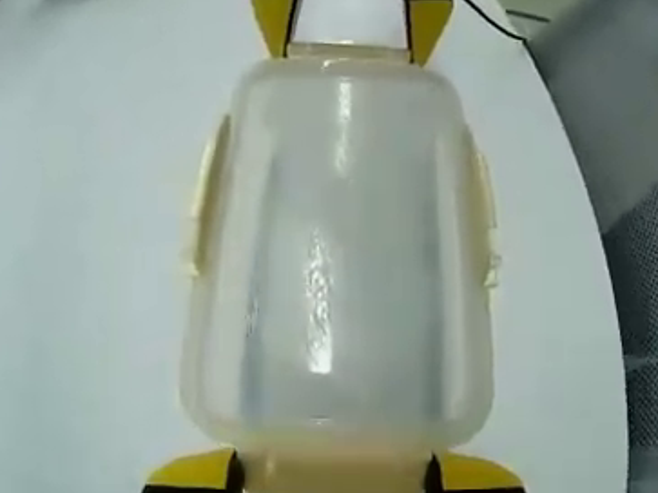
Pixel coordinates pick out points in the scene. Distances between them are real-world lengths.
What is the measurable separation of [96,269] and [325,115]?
18.9 cm

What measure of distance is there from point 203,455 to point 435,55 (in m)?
0.36

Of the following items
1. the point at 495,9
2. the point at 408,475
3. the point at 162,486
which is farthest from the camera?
the point at 495,9

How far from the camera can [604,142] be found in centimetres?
27.5

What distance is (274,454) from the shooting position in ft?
0.34

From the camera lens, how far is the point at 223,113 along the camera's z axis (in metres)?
0.29

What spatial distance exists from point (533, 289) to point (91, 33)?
579 mm

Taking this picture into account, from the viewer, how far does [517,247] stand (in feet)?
0.76

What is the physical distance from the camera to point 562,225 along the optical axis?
239mm

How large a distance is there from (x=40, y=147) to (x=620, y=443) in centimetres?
54.8

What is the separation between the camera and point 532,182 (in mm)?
256

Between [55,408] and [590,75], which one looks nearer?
[55,408]

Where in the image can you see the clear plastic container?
[334,261]

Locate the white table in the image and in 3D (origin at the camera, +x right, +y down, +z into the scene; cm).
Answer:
(35,254), at (-24.1, 0.2, 24.7)

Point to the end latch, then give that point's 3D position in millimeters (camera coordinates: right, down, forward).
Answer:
(334,479), at (1, 71, 103)

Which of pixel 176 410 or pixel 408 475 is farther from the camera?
pixel 176 410

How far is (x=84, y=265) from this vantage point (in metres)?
0.24

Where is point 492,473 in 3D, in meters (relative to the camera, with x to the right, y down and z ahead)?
(0.043, 0.061, 0.083)

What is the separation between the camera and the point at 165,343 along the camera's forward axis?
0.704 feet

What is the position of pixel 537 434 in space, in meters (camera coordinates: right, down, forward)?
(0.121, 0.108, 0.181)
